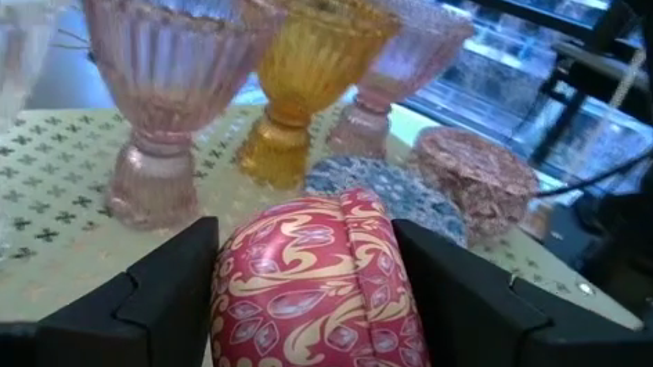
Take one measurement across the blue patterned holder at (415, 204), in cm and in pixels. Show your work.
Real size ≈ 5.9 cm
Edges: (313, 167), (460, 216)
Size in the image = sqrt((460 - 313)^2 + (216 - 167)^2) = 155 px
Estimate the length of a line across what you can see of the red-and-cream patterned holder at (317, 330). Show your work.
Real size ≈ 3.7 cm
Edges: (211, 325), (411, 293)
Size in the image = sqrt((411 - 211)^2 + (325 - 293)^2) = 203 px
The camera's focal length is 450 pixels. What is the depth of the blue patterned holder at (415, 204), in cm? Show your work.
Distance from the camera = focal length * real size / size in the image = 450 * 5.9 / 155 = 17.1 cm
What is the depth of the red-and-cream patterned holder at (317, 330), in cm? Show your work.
Distance from the camera = focal length * real size / size in the image = 450 * 3.7 / 203 = 8.2 cm
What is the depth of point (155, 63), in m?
0.142
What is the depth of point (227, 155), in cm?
23.8
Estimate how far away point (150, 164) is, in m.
0.172
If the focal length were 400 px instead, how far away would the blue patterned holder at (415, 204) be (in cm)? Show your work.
Distance from the camera = focal length * real size / size in the image = 400 * 5.9 / 155 = 15.2 cm
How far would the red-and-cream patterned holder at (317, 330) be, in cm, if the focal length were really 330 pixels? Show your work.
Distance from the camera = focal length * real size / size in the image = 330 * 3.7 / 203 = 6.0 cm
